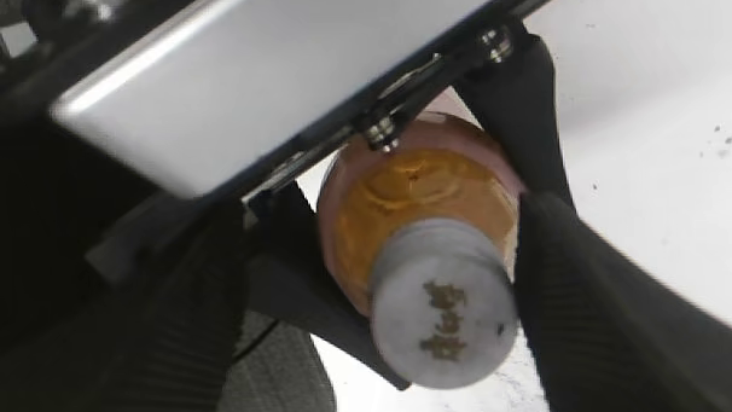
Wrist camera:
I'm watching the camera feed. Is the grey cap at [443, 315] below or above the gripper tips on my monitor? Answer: below
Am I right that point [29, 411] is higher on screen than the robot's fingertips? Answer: no
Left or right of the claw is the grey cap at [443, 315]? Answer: right
